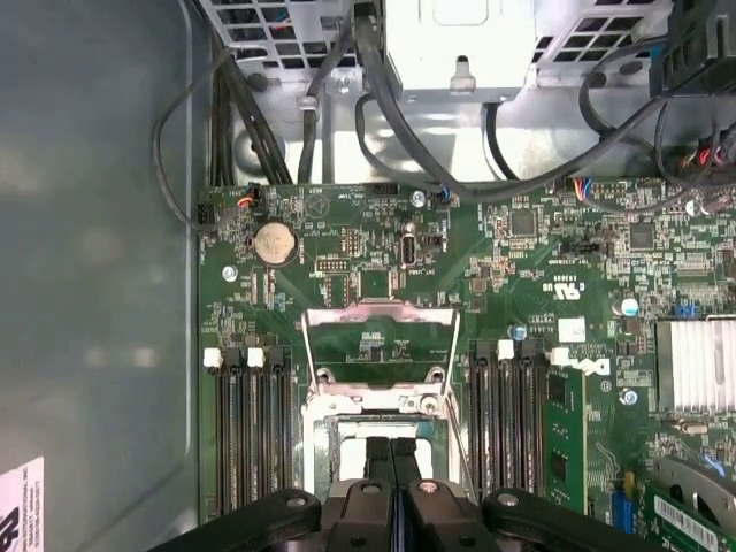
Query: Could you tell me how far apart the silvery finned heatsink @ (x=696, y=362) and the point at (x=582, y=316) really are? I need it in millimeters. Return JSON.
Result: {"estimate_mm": 53}
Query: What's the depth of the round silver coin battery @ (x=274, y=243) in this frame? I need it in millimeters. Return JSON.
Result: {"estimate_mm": 222}
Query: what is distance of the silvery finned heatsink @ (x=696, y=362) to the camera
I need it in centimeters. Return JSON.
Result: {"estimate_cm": 20.8}
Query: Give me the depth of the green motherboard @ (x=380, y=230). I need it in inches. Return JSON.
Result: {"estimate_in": 8.9}
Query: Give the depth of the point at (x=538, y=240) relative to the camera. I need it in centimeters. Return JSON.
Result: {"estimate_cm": 22.4}
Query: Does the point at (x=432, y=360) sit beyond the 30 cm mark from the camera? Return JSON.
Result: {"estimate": false}
